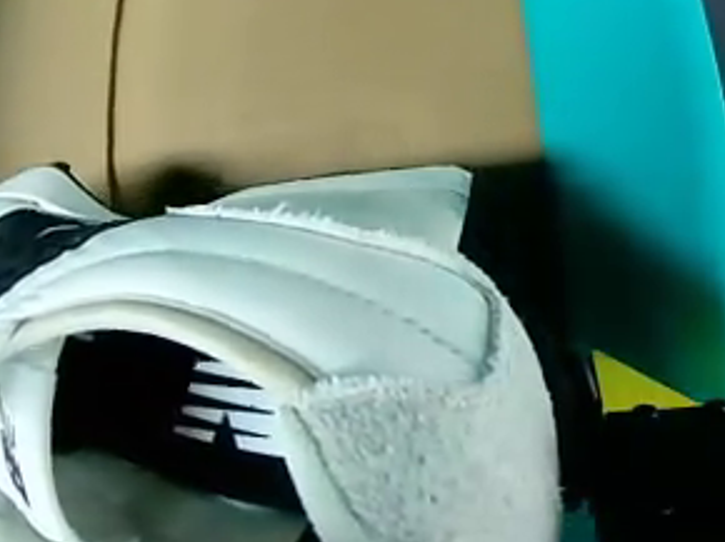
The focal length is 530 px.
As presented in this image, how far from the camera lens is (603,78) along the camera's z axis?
13.0 cm

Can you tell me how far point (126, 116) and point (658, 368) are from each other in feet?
0.818

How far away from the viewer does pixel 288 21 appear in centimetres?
22.2

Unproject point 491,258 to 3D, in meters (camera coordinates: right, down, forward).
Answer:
(0.054, -0.005, 0.216)

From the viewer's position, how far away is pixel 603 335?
0.565 ft

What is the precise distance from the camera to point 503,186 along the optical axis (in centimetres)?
21.4

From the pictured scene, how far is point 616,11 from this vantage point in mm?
111

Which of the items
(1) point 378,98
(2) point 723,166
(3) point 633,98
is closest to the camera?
(2) point 723,166

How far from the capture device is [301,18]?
22.1 cm

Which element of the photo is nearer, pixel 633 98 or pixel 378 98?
pixel 633 98

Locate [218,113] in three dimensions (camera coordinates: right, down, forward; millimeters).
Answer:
(-69, -67, 230)

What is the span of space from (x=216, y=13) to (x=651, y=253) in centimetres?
21.7

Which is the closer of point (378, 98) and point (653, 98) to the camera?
point (653, 98)

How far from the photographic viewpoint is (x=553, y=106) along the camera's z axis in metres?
0.190

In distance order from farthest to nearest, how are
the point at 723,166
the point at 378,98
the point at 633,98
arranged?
the point at 378,98, the point at 633,98, the point at 723,166

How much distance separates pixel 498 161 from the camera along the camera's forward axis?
21.3cm

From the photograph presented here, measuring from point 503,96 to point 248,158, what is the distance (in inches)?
4.59

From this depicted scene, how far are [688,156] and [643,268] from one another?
0.044m

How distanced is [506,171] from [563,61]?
5.8 centimetres

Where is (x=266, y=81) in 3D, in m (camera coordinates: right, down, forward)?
(-0.047, -0.081, 0.225)

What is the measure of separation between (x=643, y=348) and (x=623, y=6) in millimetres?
96

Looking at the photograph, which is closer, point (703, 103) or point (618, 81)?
point (703, 103)

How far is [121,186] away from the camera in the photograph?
241 mm
